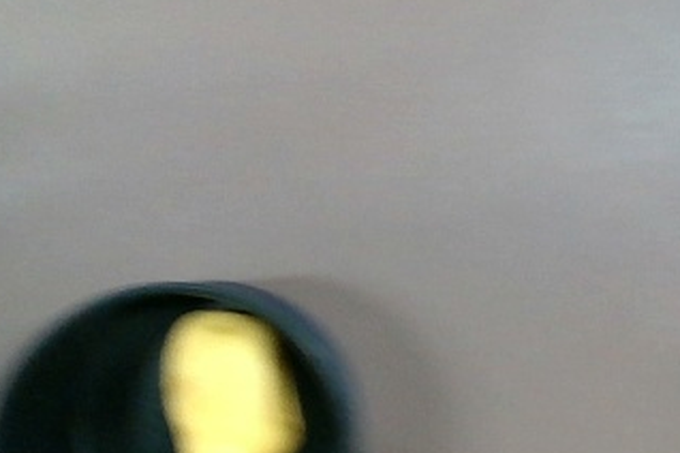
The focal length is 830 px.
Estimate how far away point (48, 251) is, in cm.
44.8
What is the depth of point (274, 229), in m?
0.452
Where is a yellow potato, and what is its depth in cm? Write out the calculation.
Position in the image: (229, 398)
Opposite edges: (165, 416), (294, 384)
Apparent size = √((294 − 165)² + (416 − 384)²) = 133 px
Real size ≈ 7.0 cm
Distance from the camera = focal length × real size / apparent size = 830 × 7.0 / 133 = 43.7 cm
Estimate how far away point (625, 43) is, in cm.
45.9
